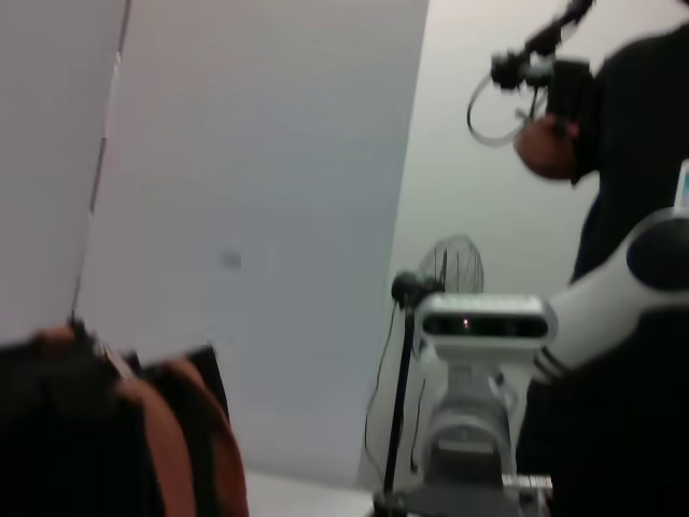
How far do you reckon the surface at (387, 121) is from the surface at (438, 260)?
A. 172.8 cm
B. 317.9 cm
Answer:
A. 172.8 cm
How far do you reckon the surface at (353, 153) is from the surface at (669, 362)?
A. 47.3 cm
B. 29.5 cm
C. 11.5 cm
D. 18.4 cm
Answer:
A. 47.3 cm
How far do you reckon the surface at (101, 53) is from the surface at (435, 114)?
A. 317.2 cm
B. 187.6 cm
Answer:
B. 187.6 cm
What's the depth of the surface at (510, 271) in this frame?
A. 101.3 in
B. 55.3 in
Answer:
A. 101.3 in
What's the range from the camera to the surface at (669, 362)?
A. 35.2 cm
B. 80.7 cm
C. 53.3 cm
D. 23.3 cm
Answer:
B. 80.7 cm
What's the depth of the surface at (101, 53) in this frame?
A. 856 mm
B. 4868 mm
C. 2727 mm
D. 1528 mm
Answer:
A. 856 mm
